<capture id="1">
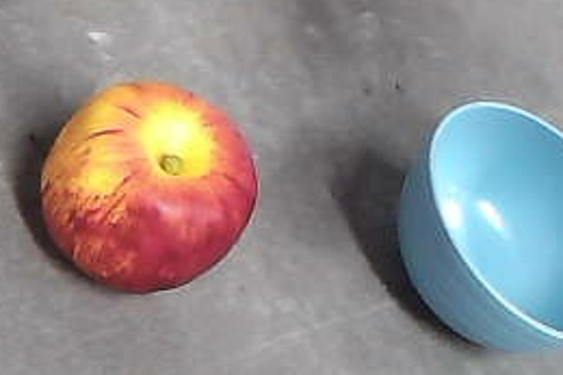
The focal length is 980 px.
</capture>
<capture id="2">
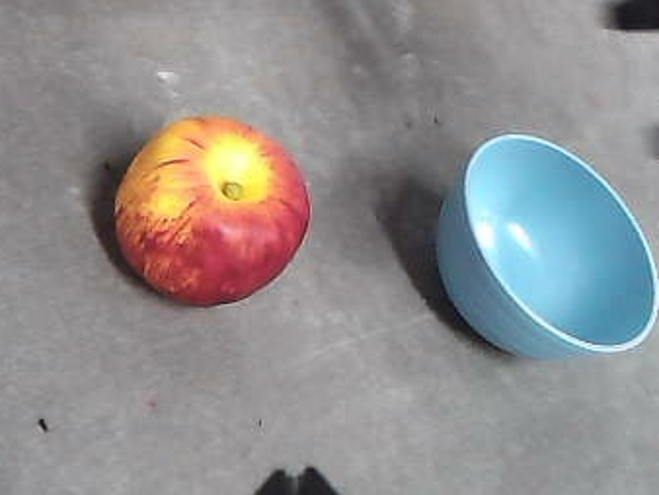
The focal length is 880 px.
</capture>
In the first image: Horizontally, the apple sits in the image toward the left.
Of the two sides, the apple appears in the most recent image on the left.
